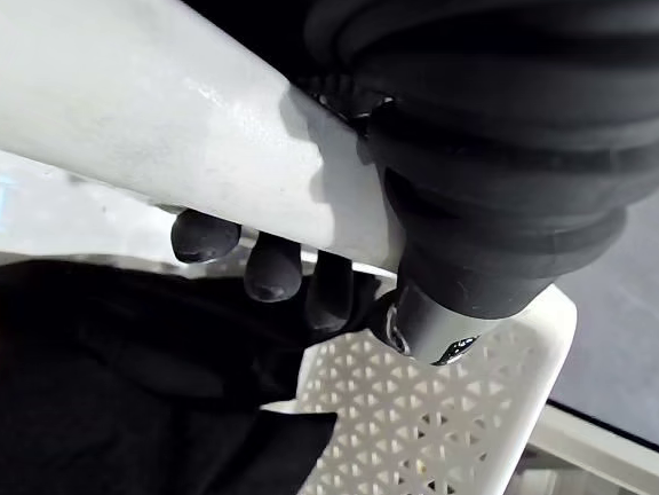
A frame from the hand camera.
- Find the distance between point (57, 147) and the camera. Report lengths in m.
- 0.057 m
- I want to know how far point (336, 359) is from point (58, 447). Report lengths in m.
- 0.156 m
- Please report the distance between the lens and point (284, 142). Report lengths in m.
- 0.066 m
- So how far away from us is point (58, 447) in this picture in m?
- 0.121 m
